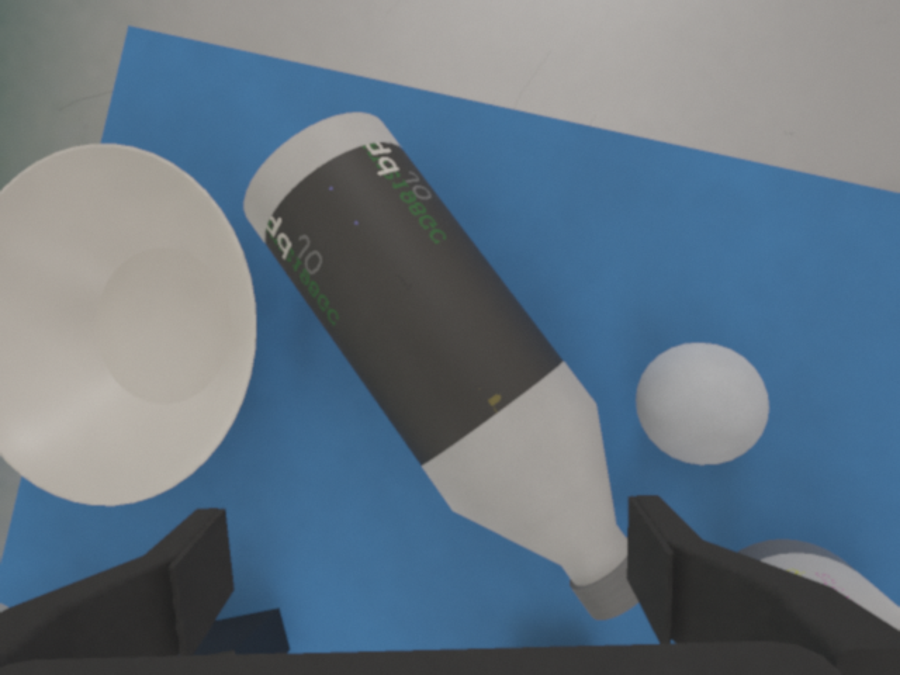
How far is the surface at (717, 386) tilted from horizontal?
23 deg
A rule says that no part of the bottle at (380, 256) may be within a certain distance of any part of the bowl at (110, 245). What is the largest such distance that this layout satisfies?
8 mm
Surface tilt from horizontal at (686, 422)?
24 deg
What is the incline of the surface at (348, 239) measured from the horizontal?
3 deg
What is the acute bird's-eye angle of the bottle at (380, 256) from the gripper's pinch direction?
55 deg
